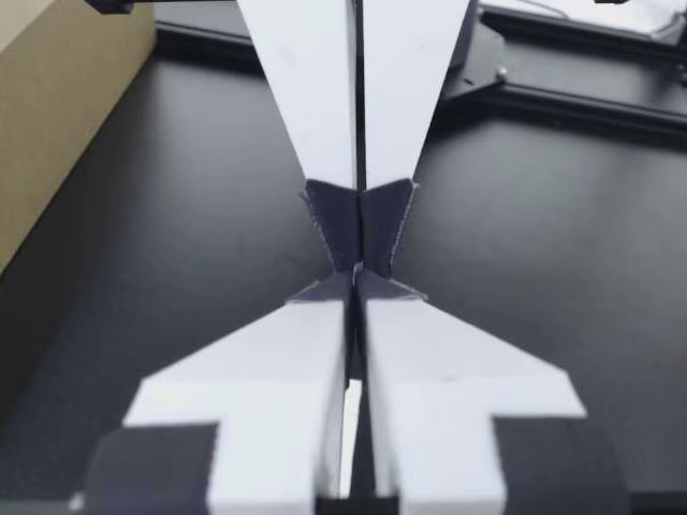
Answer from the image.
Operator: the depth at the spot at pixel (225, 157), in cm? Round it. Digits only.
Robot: 53
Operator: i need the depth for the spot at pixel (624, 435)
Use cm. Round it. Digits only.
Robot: 40
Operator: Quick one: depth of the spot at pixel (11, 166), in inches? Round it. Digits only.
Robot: 16
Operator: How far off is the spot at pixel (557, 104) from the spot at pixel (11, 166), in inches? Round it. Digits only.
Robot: 18
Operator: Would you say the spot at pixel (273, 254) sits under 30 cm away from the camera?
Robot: No
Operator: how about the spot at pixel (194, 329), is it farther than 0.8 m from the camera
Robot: No
